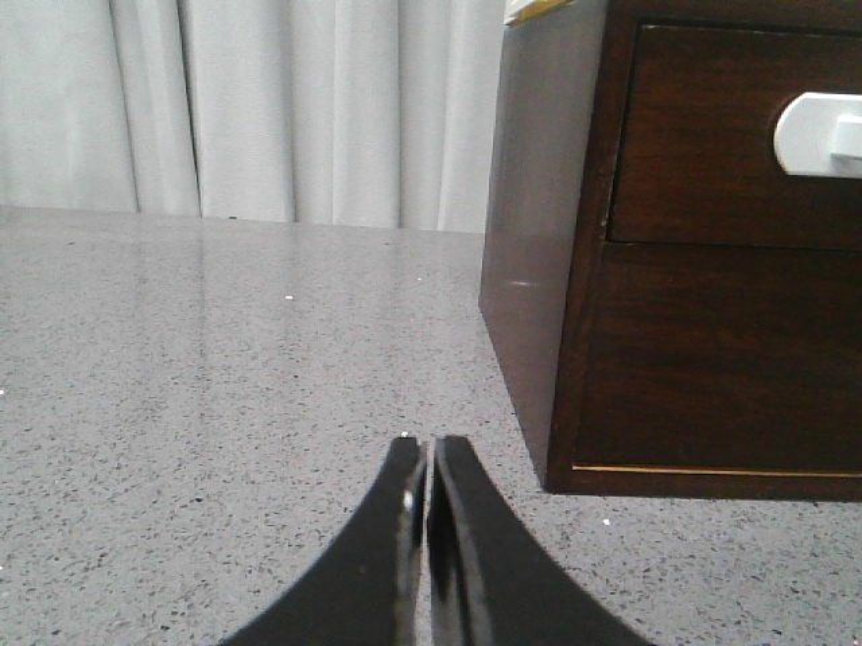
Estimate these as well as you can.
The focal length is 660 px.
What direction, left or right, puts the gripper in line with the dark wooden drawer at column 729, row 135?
Right
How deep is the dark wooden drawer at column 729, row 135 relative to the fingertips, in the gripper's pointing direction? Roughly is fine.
16 centimeters
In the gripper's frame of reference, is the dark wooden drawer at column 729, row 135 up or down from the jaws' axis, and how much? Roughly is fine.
Up: 4 centimeters
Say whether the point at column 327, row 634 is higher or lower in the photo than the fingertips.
Lower
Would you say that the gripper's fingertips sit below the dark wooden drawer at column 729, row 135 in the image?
Yes
